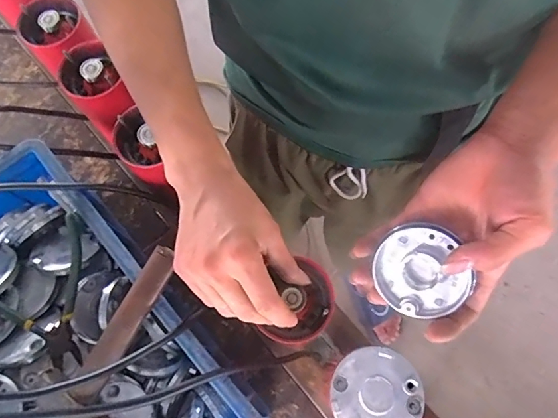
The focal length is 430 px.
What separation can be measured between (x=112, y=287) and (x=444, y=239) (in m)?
0.318

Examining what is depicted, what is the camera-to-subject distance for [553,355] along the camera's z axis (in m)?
1.306

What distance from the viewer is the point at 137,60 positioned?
360 millimetres

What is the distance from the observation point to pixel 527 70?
0.332 meters

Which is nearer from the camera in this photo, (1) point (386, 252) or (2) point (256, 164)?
(1) point (386, 252)

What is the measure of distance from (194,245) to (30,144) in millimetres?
264

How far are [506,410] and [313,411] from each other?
104.7 centimetres

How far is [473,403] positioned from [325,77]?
4.048 ft

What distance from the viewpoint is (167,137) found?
356mm

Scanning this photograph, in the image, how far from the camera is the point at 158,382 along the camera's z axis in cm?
44.1

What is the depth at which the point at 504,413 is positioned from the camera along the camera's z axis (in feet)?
4.101

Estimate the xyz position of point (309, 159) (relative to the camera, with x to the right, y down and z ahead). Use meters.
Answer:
(0.038, -0.060, 0.518)

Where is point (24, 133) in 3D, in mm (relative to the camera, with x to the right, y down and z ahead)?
(-393, -116, 657)

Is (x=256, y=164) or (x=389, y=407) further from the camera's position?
(x=256, y=164)

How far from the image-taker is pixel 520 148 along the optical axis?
29.8cm

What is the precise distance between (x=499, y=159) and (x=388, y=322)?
3.472ft

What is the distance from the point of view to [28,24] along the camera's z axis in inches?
20.76

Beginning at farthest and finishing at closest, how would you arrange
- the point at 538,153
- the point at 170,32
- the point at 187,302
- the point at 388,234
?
the point at 187,302 → the point at 170,32 → the point at 388,234 → the point at 538,153

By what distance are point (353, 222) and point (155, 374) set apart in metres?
0.337

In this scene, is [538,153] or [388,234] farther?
[388,234]

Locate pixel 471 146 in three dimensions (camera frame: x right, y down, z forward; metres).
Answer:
(0.143, -0.047, 0.317)

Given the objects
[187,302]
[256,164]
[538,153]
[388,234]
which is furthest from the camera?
[256,164]

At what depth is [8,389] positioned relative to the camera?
0.400 metres
